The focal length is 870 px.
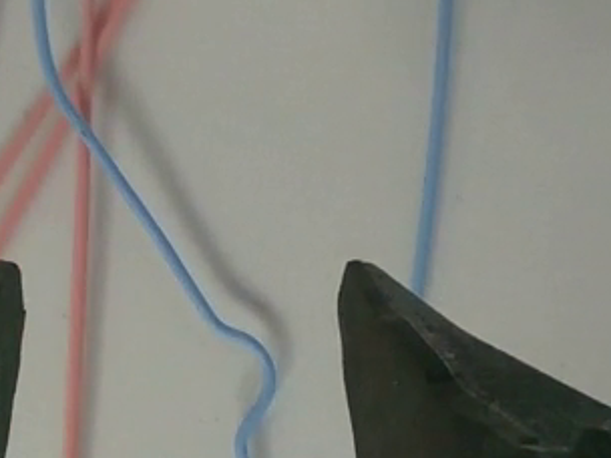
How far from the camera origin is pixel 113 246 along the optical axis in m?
0.262

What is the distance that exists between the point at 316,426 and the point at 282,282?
4.4cm

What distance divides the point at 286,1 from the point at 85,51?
0.064 m

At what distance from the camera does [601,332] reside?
26.8 cm

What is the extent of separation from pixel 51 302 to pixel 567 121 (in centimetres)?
16.4

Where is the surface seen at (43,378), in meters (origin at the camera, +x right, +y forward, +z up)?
(-0.082, 0.263, -0.046)

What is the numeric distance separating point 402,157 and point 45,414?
0.135 metres

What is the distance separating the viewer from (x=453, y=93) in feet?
0.868

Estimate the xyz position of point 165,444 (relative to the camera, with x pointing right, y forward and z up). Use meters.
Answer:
(-0.043, 0.265, -0.066)

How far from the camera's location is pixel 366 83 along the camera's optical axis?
0.264 metres

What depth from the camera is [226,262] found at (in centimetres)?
26.4

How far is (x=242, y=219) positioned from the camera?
10.38 inches

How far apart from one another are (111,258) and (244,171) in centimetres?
4.9

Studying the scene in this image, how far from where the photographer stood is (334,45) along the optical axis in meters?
0.263

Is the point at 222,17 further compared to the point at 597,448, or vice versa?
the point at 222,17

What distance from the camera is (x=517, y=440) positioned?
0.262 feet

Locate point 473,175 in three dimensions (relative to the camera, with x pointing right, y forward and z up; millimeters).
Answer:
(48, 266, 16)

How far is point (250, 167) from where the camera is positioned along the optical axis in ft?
0.863

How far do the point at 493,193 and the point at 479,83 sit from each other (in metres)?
0.033

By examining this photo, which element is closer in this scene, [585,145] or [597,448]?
[597,448]
